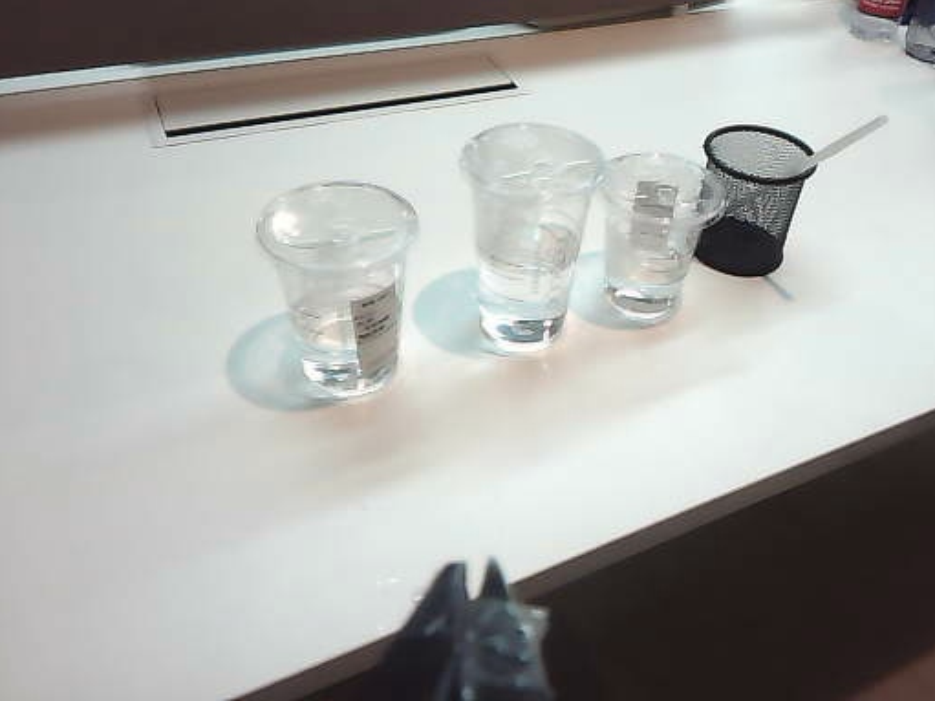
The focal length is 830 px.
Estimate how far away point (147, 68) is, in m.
0.919
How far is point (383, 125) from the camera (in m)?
0.865
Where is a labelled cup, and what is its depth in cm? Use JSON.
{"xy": [337, 238], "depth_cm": 49.9}
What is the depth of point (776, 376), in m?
0.612
